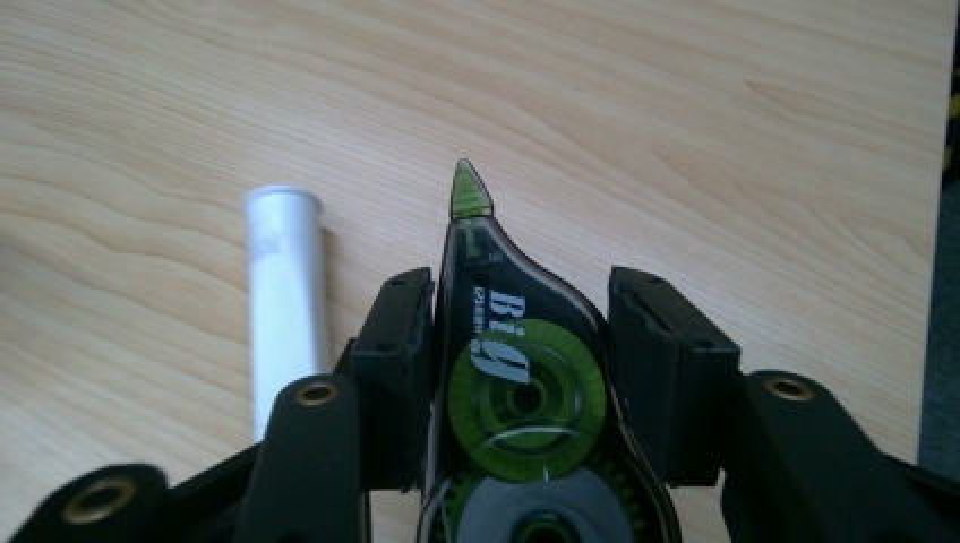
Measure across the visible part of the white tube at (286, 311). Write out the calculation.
Physical span ≈ 2.2 cm
Edge pixels: (249, 313), (324, 310)
Apparent span = √((324 - 249)² + (313 - 310)²) = 75 px
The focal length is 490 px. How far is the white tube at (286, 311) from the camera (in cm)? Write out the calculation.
Depth = focal length × physical span / apparent span = 490 × 2.2 / 75 = 14.4 cm
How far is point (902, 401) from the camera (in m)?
0.158
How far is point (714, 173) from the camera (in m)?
0.196
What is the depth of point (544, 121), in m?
0.208
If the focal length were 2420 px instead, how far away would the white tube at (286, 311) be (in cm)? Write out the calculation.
Depth = focal length × physical span / apparent span = 2420 × 2.2 / 75 = 71.0 cm
